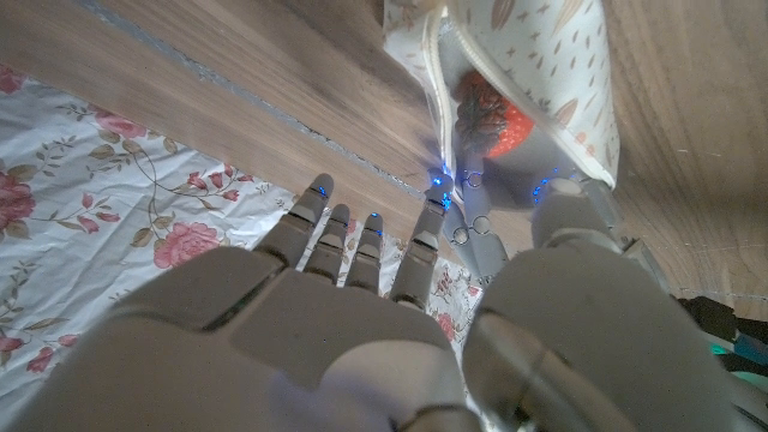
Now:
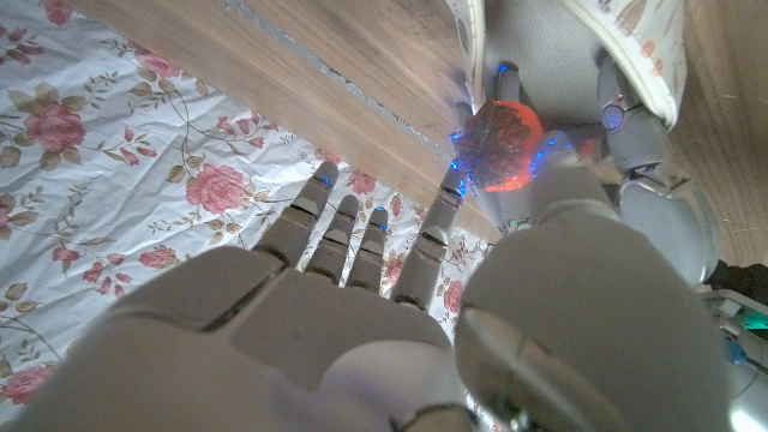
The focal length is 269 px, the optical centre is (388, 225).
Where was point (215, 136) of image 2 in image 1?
[185, 193]
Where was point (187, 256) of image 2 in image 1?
hidden
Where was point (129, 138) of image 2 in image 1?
[87, 204]
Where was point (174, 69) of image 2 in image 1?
[140, 128]
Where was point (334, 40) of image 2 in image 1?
[313, 105]
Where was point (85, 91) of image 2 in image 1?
[37, 159]
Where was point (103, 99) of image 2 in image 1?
[58, 165]
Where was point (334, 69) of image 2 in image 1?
[313, 129]
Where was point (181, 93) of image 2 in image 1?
[148, 152]
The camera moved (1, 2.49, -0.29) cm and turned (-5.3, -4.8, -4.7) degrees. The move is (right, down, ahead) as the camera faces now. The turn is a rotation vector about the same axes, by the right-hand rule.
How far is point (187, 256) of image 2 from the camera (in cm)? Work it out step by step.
In image 1: hidden, so can't triangulate
Depth by eye ≈ 43.9 cm
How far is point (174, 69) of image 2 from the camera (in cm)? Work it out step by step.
In image 1: (140, 128)
Lens distortion: small, but non-square pixels can throw off triangulation
Depth by eye ≈ 40.8 cm
